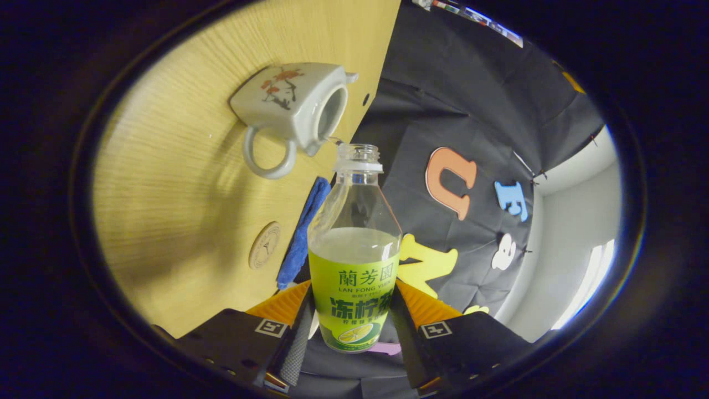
Between the point at (401, 291) and the point at (317, 85), which is nearer the lens? Answer in a sentence.
=> The point at (317, 85) is nearer the lens.
Work out how far the point at (265, 306) is from the camera's viewpoint. Answer in a sentence.
=> Its depth is about 8.1 centimeters.
How far is the point at (365, 315) from where the picture was taken? Answer in a sentence.
=> I'd estimate 9.5 centimeters.
